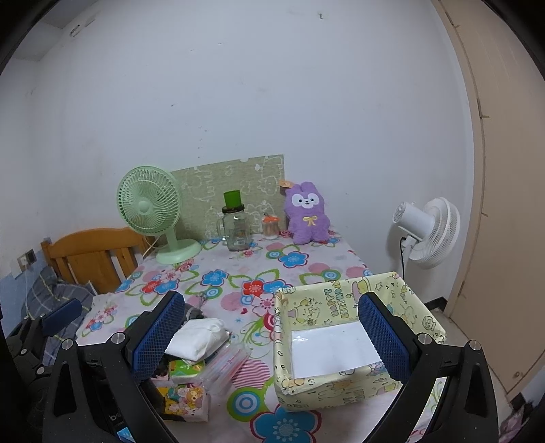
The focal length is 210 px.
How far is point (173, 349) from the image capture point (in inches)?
9.84

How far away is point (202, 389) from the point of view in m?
0.21

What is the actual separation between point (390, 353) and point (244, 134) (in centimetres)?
74.2

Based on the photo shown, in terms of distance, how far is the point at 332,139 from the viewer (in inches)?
27.29

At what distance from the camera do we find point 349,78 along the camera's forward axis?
0.60 metres

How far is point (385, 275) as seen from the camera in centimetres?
29.0

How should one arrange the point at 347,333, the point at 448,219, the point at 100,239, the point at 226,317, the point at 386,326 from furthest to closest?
the point at 100,239, the point at 448,219, the point at 226,317, the point at 347,333, the point at 386,326

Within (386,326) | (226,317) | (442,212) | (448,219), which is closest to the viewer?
(386,326)

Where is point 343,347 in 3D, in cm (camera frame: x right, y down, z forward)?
(11.2, 17.5, 27.6)

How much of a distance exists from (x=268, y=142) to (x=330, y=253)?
43.3 centimetres

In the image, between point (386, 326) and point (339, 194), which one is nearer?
point (386, 326)

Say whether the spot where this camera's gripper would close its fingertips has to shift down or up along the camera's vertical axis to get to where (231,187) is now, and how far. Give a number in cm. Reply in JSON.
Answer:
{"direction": "up", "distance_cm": 20.5}

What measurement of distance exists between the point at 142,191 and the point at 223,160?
314 mm

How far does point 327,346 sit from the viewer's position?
0.28m

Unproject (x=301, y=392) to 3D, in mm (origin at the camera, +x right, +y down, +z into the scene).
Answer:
(28, 143, 149)

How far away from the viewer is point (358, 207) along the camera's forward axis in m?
0.79

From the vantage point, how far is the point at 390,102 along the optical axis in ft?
2.07

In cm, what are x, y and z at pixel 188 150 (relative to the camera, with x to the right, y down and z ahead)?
(-30.2, -30.3, 68.4)

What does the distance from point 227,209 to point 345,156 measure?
472 mm

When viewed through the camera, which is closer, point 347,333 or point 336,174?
point 347,333

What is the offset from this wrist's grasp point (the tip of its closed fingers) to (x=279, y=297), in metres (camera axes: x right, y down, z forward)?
(0.010, 0.051, 0.149)

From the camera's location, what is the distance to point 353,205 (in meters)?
0.78

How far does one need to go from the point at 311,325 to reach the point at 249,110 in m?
0.69

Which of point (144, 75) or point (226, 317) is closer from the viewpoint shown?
point (226, 317)

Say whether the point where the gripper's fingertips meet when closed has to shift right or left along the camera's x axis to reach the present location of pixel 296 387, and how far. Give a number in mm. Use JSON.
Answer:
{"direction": "right", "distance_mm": 22}

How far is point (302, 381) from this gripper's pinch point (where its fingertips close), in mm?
103

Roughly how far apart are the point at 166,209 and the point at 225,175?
0.879 feet
